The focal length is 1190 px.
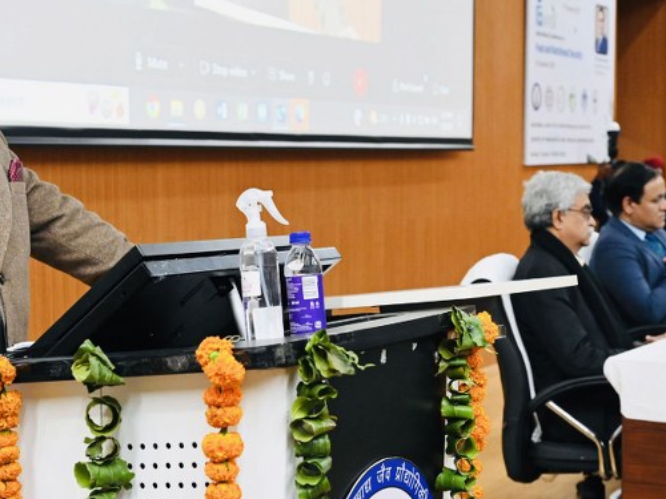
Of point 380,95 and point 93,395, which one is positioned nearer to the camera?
point 93,395

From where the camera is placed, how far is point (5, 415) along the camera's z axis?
1567 millimetres

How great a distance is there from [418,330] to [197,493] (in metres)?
0.43

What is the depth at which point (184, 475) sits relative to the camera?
1.55 meters

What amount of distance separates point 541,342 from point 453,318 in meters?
1.95

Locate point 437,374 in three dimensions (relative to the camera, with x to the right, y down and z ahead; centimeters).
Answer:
(16, 20, 189)

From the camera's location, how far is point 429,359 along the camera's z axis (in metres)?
1.87

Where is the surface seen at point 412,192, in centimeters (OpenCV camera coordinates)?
(41, -30, 626)

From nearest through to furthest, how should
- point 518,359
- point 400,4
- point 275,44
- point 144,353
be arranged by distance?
point 144,353, point 518,359, point 275,44, point 400,4

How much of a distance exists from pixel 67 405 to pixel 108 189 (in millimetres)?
2669

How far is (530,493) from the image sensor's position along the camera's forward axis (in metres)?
4.73

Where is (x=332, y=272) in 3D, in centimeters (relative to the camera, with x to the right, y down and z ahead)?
(0, 11, 554)

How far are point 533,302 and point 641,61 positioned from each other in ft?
23.2

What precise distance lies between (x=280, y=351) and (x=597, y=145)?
758 centimetres

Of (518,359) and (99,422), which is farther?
(518,359)

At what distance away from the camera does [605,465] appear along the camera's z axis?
3.59 metres

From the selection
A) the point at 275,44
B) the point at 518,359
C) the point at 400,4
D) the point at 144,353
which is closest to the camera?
the point at 144,353

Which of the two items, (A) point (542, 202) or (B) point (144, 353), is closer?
(B) point (144, 353)

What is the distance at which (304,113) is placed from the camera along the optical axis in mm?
5158

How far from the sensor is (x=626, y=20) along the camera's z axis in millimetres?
10370

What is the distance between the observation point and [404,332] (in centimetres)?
173

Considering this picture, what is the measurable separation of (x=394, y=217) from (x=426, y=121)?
0.53 m

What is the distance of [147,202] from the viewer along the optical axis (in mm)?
4384
